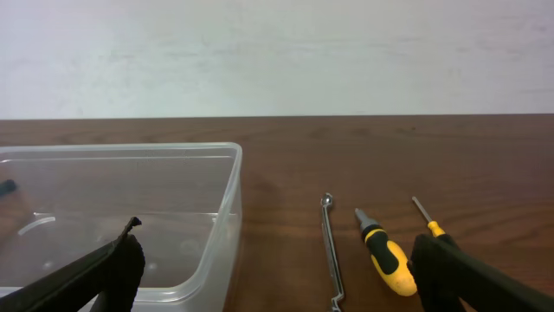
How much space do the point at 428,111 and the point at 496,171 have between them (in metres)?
0.208

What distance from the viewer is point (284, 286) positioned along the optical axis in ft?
0.876

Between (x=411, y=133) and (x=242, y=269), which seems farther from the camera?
(x=411, y=133)

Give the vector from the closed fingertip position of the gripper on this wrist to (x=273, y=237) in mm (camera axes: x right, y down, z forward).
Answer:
(0, 60, 225)

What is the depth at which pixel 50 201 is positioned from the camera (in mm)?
363

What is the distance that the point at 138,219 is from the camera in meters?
0.346

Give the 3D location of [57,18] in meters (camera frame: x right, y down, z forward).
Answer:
(-0.441, -0.277, 0.565)

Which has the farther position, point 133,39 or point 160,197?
point 133,39

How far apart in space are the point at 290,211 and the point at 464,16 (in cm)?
46.5

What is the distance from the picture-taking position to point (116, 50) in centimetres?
58.1

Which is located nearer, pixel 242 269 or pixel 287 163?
pixel 242 269

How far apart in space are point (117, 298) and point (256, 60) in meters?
0.519

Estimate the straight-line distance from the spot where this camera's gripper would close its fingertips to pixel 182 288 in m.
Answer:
0.104

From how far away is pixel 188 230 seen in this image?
13.14 inches

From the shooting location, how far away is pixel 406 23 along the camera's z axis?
0.501 metres

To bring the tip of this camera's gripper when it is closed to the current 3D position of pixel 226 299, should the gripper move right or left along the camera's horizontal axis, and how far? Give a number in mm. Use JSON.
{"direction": "left", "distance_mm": 44}

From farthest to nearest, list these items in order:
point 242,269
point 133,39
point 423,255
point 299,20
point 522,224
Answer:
point 133,39 > point 299,20 > point 522,224 > point 242,269 > point 423,255

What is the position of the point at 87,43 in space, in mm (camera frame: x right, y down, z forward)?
(-391, -233, 583)

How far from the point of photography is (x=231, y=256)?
28.9 cm

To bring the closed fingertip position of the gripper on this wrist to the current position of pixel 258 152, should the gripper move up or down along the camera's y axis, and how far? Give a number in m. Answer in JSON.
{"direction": "up", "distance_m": 0.038}

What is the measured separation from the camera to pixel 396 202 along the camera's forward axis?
36.0 centimetres

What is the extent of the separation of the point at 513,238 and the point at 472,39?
37.9 centimetres

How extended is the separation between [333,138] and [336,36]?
0.610 ft

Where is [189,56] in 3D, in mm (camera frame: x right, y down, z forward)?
(-172, -198, 565)

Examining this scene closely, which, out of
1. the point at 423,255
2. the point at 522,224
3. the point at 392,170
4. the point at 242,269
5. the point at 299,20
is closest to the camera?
the point at 423,255

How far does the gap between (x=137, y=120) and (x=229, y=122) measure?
8.80 inches

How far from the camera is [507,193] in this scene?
0.362 metres
